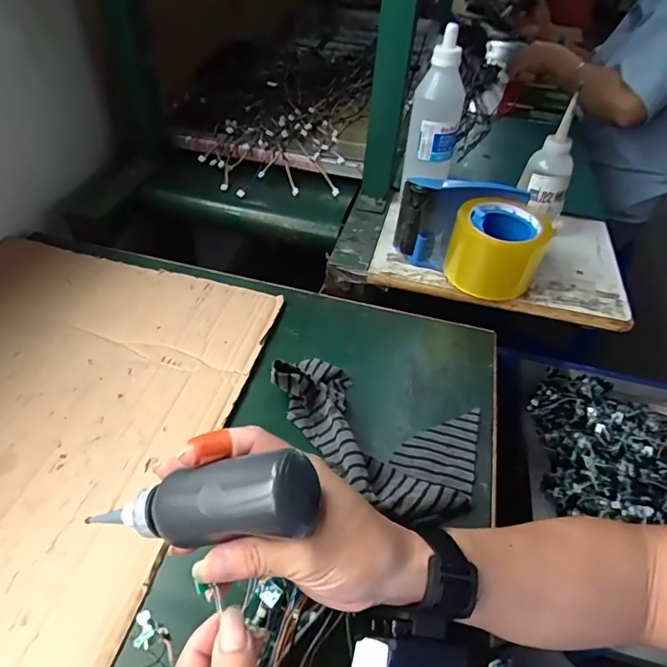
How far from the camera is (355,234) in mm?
648

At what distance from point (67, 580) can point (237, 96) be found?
0.821 meters

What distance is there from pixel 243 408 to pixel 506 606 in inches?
10.51

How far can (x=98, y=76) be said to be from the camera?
26.49 inches

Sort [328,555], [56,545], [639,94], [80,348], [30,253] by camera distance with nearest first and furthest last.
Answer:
[328,555], [56,545], [80,348], [30,253], [639,94]

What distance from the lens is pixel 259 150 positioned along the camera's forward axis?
2.436ft

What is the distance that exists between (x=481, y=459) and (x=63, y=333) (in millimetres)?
434

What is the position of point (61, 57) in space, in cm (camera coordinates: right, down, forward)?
(-34.6, -35.0, 61.7)

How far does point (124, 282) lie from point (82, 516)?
0.285 meters

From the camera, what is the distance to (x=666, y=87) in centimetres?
94.9

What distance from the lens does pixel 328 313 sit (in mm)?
566

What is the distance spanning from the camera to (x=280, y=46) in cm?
113.2

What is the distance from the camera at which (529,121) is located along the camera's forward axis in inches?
40.06

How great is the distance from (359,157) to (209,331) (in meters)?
0.375

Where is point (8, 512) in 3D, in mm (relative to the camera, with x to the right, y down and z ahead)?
(-249, 137, 360)

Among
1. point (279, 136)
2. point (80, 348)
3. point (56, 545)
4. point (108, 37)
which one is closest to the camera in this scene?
point (56, 545)

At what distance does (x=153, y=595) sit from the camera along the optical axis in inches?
13.48

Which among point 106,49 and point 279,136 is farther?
point 279,136

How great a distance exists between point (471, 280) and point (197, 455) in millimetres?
403

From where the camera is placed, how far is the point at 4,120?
0.557 m

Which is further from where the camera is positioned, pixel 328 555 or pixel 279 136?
pixel 279 136

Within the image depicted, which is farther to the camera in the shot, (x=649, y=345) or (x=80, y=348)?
(x=649, y=345)

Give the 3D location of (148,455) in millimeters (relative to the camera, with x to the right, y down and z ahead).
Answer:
(-158, 104, 406)
